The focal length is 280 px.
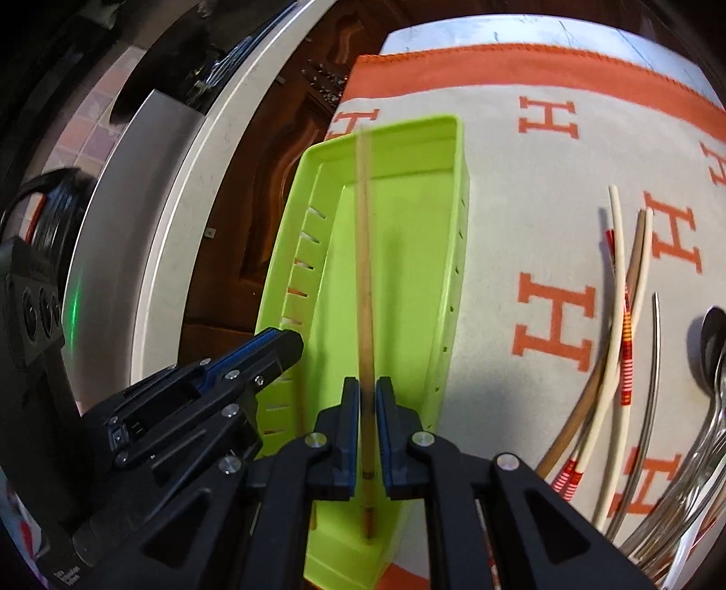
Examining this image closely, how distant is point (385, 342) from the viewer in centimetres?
16.9

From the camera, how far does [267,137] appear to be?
279 mm

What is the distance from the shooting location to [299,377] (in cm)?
19.5

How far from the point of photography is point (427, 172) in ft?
0.56

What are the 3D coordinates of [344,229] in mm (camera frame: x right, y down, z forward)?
(-15, -62, 201)

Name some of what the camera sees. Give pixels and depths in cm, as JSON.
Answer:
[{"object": "tray", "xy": [409, 132], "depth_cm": 14.2}]

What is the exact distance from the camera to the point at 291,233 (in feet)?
0.59

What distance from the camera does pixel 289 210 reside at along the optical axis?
17.6 centimetres

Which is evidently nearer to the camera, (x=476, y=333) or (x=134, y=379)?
(x=476, y=333)

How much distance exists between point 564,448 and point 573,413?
19 millimetres

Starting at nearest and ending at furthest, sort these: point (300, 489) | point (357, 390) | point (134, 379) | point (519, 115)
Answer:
point (300, 489), point (357, 390), point (519, 115), point (134, 379)

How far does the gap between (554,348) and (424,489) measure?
0.10 m

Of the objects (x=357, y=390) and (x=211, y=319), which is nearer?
(x=357, y=390)

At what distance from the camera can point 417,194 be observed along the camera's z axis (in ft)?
0.57

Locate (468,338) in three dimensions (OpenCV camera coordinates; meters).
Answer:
(0.058, 0.015, 0.145)

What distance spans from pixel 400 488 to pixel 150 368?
24.0 cm

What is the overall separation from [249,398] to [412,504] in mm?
115

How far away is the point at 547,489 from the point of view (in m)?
0.05
